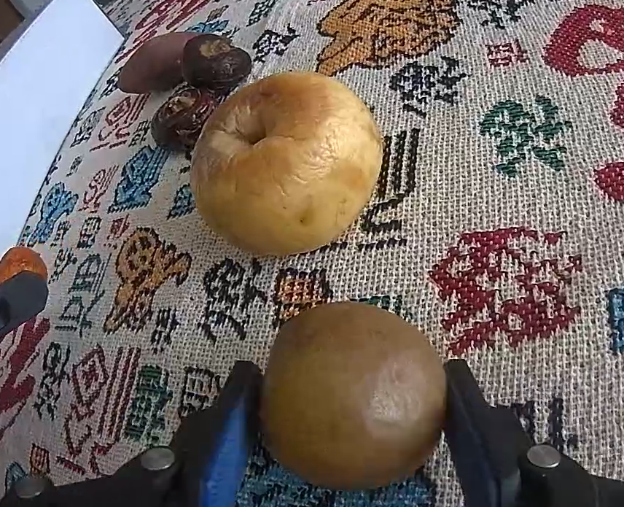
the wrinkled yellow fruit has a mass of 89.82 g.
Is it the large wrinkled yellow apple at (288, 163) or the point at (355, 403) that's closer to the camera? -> The point at (355, 403).
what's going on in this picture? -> a gripper is around a round brownish fruit above a colorful patterned cloth, with a wrinkled yellow apple and some small dark brown items lying further back.
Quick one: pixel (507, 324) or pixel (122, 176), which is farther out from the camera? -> Pixel (122, 176).
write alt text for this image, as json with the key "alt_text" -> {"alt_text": "a robot gripper around a round brownish fruit, with a wrinkled yellow apple and small brown items on a patterned cloth"}
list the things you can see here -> round brownish fruit, wrinkled yellow apple, small dark brown items, patterned cloth, gripper fingers
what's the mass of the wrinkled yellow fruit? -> 89.82 g
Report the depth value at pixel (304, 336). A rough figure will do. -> 0.11 m.
